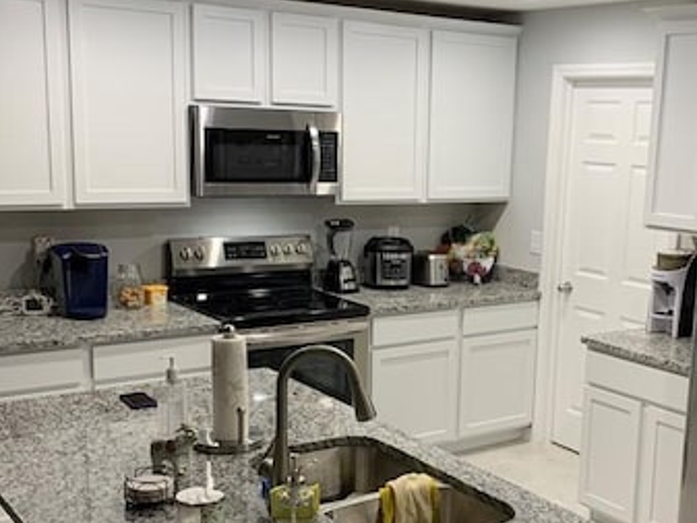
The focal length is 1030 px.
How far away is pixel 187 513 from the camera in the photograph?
2.12 m

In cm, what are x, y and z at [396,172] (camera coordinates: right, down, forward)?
(25, -45, 526)

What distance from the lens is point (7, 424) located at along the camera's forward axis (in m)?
2.87

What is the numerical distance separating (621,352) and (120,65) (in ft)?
7.79

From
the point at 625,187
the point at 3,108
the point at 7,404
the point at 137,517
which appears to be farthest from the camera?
the point at 625,187

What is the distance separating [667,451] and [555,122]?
2060 millimetres

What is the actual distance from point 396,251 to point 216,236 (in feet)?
3.06

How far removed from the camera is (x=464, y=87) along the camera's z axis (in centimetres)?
539

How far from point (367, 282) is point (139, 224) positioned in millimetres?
1243

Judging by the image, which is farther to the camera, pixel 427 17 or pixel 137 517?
pixel 427 17

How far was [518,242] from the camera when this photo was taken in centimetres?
563

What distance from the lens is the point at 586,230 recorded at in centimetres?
529

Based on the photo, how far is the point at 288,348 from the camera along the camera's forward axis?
4612 mm

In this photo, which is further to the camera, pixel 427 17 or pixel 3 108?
pixel 427 17

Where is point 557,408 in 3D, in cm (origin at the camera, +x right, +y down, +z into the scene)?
(114, 80, 552)

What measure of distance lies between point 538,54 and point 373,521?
3.56 m

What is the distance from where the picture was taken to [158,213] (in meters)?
4.93

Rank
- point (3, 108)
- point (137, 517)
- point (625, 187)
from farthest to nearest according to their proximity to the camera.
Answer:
point (625, 187), point (3, 108), point (137, 517)

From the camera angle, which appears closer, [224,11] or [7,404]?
[7,404]

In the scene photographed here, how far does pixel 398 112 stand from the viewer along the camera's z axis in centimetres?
521

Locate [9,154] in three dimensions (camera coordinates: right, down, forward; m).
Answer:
(-1.32, -0.41, 4.26)

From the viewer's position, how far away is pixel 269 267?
5195 millimetres

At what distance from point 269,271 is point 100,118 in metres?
1.18
